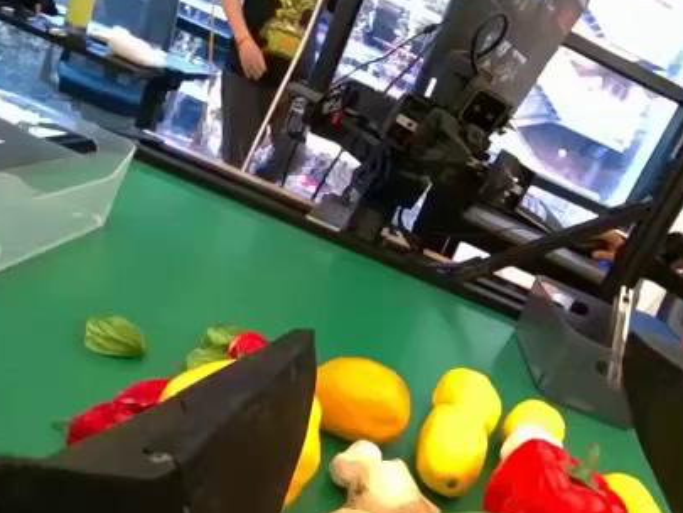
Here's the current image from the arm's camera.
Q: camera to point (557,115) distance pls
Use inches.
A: approx. 134.6 in
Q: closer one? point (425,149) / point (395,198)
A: point (425,149)
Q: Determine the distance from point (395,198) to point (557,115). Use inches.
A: approx. 122.0 in
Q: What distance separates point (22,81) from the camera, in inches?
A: approx. 126.4 in
